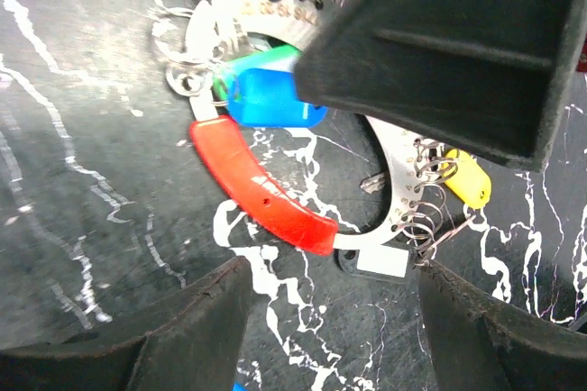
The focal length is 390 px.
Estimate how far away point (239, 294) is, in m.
0.134
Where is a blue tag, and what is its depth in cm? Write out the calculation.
Position in the image: (266, 105)
Edge pixels: (276, 126), (278, 70)
Size in the image = √((278 − 276)² + (126 − 70)²) = 56 px
True size ≈ 2.1 cm
Distance = focal length × true size ÷ size in the image = 390 × 2.1 ÷ 56 = 14.6 cm
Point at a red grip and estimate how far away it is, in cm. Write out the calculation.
Position in the image: (281, 215)
Edge pixels: (194, 122), (328, 254)
Size in the image = √((328 − 194)² + (254 − 122)²) = 188 px
True size ≈ 8.1 cm
Distance = focal length × true size ÷ size in the image = 390 × 8.1 ÷ 188 = 16.8 cm
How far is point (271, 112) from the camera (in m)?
0.152
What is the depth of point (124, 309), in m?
0.149
